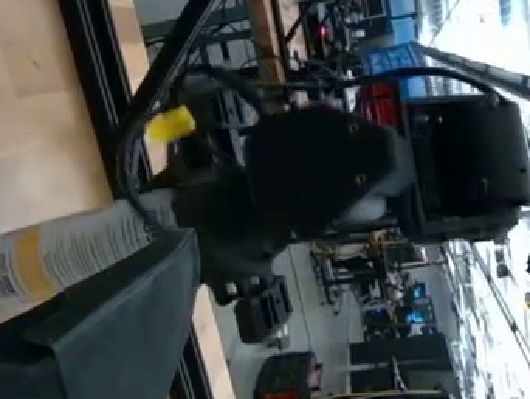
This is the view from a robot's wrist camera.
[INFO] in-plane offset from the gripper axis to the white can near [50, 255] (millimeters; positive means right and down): [-195, 127]
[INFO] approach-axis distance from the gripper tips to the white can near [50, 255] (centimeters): 21.2
